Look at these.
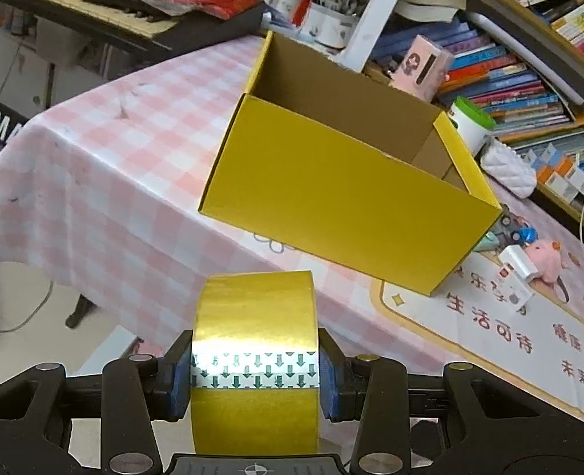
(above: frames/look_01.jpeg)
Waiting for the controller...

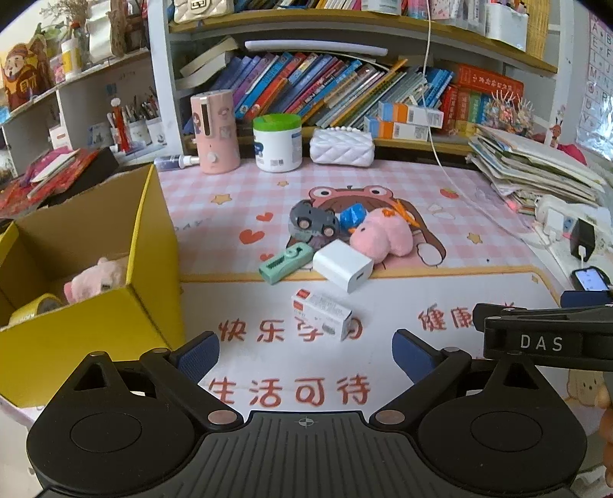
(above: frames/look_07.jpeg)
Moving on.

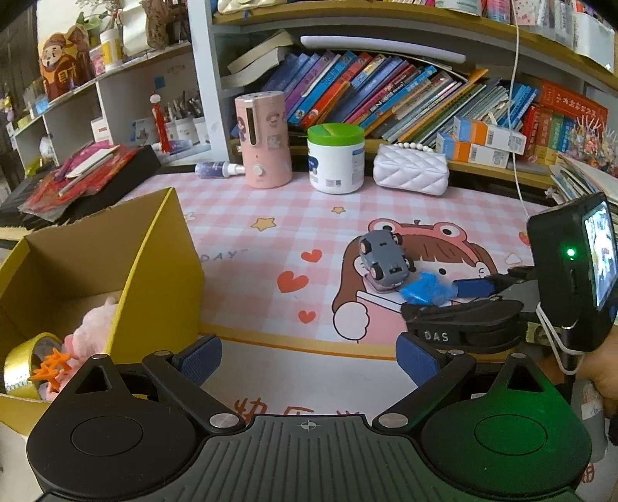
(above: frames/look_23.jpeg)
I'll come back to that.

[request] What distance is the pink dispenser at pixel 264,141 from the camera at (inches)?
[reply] Approximately 17.0 in
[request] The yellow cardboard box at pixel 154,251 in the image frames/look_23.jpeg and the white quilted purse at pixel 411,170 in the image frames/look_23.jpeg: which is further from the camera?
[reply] The white quilted purse
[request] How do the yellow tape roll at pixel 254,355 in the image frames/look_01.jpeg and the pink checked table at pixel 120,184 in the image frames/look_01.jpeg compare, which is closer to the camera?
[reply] The yellow tape roll
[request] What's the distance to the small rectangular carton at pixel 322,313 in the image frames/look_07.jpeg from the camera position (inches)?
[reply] Approximately 9.7 in
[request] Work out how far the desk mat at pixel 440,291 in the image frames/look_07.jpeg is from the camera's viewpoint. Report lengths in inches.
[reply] Approximately 11.8 in
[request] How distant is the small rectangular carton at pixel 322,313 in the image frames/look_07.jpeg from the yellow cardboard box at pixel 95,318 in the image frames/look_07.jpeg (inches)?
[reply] Approximately 7.1 in
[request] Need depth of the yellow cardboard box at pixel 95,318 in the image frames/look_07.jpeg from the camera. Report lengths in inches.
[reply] Approximately 5.7 in
